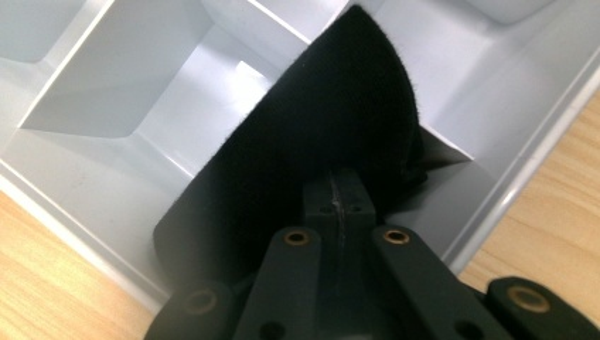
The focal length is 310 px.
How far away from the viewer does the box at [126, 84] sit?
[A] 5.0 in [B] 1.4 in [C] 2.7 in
[A] 5.0 in
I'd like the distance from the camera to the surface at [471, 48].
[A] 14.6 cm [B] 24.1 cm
[A] 14.6 cm
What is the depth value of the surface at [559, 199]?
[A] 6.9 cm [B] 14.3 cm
[B] 14.3 cm
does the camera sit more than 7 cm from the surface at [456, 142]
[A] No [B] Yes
[B] Yes
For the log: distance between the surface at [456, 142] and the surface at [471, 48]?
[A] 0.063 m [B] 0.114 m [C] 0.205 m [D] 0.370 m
[A] 0.063 m
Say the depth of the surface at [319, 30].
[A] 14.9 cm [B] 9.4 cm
[A] 14.9 cm
